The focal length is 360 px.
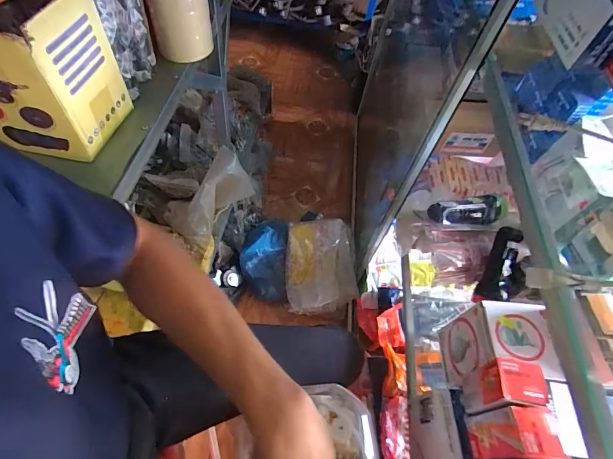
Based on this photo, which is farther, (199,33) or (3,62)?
(199,33)

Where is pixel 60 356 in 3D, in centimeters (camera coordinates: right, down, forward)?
(-19.9, 10.3, 27.0)

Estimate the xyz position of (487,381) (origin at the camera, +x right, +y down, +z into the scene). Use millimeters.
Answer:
(220, 188, 467)

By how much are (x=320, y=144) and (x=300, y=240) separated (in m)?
0.735

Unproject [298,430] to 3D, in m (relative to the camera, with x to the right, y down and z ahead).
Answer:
(-0.007, 0.168, 0.300)

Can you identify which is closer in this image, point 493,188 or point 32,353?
point 32,353

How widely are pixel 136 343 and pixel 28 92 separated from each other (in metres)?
0.349

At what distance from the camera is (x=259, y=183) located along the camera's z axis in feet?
4.605

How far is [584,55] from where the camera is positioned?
20.52 inches

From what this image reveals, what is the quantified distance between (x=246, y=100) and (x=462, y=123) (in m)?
0.766

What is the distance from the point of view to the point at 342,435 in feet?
1.603

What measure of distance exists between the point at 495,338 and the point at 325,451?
13.23 inches

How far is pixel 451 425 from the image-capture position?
0.492 metres

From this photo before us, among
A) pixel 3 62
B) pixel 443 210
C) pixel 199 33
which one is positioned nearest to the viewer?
pixel 3 62

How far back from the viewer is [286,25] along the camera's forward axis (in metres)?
1.797

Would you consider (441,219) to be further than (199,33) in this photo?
Yes

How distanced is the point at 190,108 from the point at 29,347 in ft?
3.336

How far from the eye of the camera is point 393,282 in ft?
3.299

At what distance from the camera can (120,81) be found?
485 millimetres

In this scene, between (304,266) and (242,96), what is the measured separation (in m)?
0.672

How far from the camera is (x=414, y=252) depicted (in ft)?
3.413

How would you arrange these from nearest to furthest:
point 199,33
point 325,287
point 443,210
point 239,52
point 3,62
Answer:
point 3,62, point 199,33, point 443,210, point 325,287, point 239,52

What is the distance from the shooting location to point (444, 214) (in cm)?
73.5
